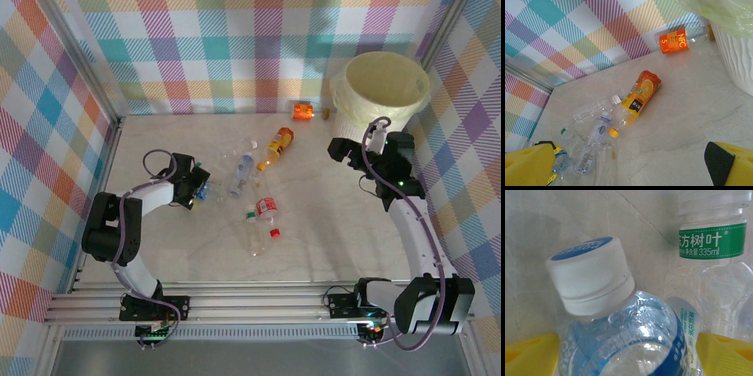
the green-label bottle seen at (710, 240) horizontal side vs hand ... Right.
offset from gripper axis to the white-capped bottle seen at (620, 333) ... Left: 0.1 inches / up: 1.1 inches.
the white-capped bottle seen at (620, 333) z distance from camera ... 2.4 inches.
